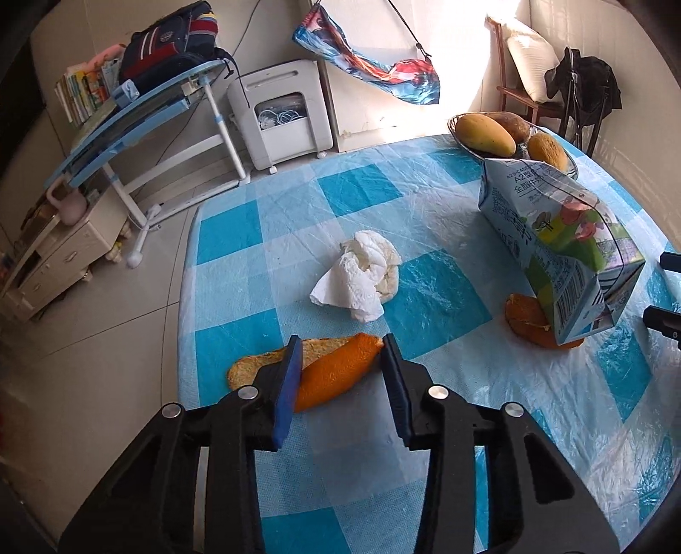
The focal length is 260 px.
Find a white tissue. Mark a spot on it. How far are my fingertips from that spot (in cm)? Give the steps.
Where the fingertips would meet: pixel (338, 345), depth ≈ 13.1 cm
White tissue: pixel (362, 279), depth ≈ 13.1 cm
Ahead = object depth - fingertip depth = 13.1 - 13.1 = 0.0 cm
Right of the fingertips ≈ 1.2 cm
Down from the fingertips ≈ -3.3 cm
Total distance = sqrt(ahead^2 + right^2 + down^2) = sqrt(0.0^2 + 1.2^2 + (-3.3)^2) = 3.5 cm
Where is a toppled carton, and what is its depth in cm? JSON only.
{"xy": [554, 222], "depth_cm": 9.0}
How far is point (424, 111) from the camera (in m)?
0.990
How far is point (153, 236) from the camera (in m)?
1.011
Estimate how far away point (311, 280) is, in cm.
15.7
